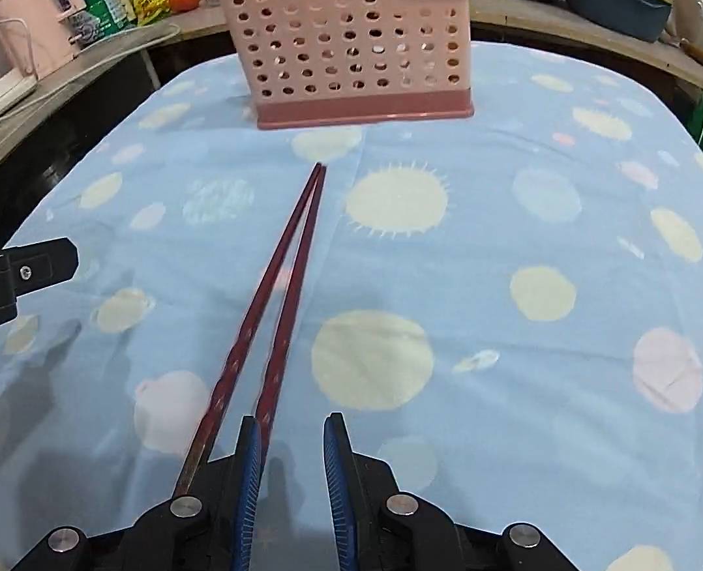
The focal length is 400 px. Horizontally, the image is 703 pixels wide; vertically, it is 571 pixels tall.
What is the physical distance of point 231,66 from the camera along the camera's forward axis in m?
0.482

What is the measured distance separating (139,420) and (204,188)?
178mm

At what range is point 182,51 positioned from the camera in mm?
709

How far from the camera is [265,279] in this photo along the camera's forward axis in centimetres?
21.2

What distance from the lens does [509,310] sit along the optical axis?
18.4 centimetres

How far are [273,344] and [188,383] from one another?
4.5 cm

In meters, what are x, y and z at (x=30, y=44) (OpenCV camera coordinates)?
(-0.564, -0.485, 0.472)

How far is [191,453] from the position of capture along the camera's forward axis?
5.93 inches

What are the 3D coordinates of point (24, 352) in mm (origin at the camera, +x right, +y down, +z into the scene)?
(-212, 39, 197)

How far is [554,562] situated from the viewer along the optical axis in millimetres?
57

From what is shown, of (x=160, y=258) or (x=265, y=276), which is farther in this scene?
(x=160, y=258)

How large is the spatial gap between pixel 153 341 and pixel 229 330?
4.4 centimetres

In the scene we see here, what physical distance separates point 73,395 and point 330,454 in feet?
0.533

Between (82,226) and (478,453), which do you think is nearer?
(478,453)

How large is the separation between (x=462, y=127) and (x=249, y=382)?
245mm

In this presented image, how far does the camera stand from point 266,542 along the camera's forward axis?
0.127 meters

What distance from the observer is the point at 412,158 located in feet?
0.879

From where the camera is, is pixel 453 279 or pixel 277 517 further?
pixel 453 279

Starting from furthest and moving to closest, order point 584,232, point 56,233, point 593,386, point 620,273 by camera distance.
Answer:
point 56,233 > point 584,232 > point 620,273 > point 593,386

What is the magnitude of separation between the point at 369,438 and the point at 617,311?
0.142 m

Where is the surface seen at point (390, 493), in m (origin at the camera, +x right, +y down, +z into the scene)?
(0.010, 0.046, 0.083)

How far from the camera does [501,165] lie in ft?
0.839

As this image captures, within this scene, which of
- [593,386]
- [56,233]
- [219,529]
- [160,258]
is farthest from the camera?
[56,233]
